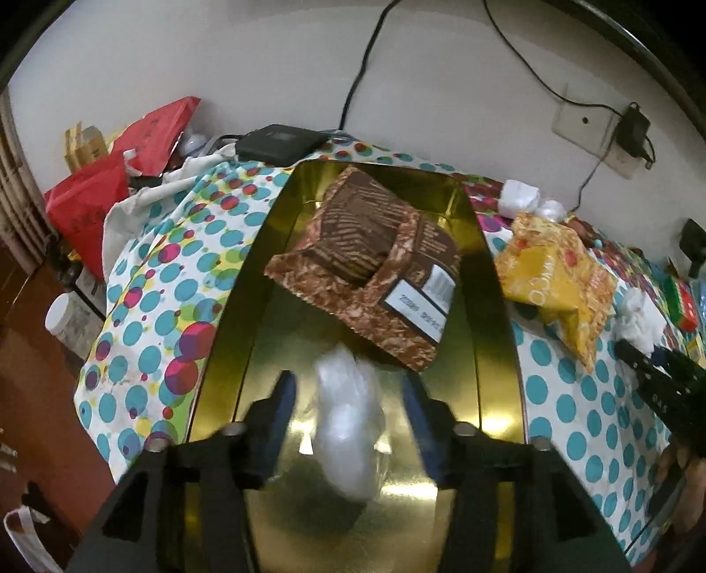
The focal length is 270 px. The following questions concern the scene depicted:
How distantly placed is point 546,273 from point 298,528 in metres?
0.242

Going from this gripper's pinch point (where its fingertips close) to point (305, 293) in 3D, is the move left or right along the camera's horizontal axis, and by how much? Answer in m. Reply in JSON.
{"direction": "left", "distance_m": 0.022}

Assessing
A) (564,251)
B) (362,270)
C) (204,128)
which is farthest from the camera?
(204,128)

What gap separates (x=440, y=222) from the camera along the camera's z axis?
25.4cm

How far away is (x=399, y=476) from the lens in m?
0.133

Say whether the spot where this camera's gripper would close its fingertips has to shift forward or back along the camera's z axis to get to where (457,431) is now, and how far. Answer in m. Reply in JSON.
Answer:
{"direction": "back", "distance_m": 0.055}

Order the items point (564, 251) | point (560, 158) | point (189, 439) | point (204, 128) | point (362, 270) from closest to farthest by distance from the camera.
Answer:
point (189, 439)
point (362, 270)
point (564, 251)
point (560, 158)
point (204, 128)

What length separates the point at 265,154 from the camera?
0.315 m

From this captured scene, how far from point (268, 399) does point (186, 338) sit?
129mm

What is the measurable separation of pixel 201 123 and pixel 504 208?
551mm

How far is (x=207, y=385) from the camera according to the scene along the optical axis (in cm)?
11.3

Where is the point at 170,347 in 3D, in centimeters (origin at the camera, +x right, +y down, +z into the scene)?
(-13.7, 3.4, 17.5)

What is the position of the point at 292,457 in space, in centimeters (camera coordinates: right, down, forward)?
(-3.3, 8.9, 13.7)

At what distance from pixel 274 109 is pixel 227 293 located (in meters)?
0.353

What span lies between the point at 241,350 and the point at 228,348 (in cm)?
1.9

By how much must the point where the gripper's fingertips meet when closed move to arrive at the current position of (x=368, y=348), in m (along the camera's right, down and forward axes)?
(0.013, -0.005, 0.049)

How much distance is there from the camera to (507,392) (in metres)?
0.123

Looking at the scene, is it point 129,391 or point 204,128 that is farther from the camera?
point 204,128

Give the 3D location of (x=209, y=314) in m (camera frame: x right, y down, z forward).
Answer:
(-0.109, 0.008, 0.193)

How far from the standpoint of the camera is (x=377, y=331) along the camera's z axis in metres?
0.150

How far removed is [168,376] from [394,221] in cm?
19.0

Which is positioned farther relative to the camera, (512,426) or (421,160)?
(421,160)

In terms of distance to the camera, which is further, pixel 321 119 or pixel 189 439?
pixel 321 119

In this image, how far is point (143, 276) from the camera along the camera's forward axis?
214 mm

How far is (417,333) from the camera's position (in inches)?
6.06

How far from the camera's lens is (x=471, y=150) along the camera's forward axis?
32.4cm

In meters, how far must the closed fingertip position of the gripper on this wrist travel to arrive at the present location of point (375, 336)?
0.030
